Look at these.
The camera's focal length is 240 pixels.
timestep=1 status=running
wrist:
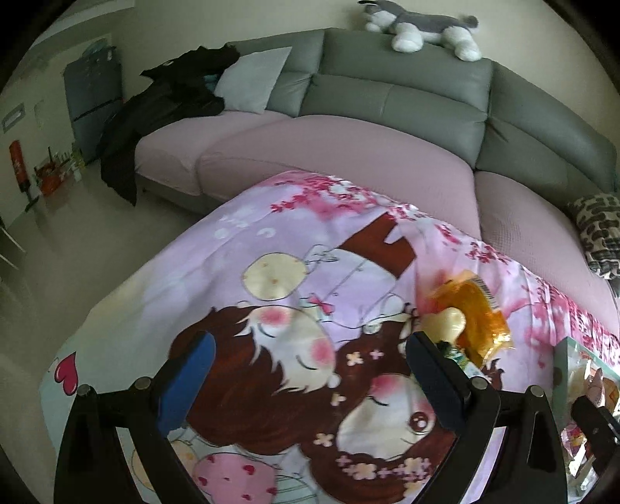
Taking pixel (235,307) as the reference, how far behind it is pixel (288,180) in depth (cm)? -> 17.6 centimetres
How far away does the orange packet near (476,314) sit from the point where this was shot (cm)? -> 18.8 centimetres
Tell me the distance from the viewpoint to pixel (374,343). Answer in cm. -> 20.6 centimetres
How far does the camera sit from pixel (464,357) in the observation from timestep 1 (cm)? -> 17.0 centimetres
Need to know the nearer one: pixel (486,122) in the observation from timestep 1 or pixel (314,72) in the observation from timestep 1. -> pixel (486,122) in the observation from timestep 1
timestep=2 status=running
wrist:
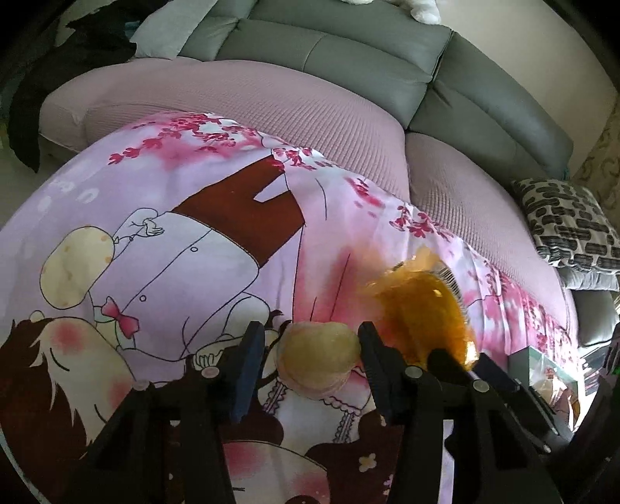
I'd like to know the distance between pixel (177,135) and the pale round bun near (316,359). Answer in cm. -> 25.4 centimetres
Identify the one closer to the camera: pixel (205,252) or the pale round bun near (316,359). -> the pale round bun near (316,359)
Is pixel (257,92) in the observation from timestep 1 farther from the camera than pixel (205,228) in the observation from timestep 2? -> yes
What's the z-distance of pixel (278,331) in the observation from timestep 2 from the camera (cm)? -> 13.2 centimetres
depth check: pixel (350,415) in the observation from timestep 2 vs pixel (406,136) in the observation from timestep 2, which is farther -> pixel (406,136) in the observation from timestep 2
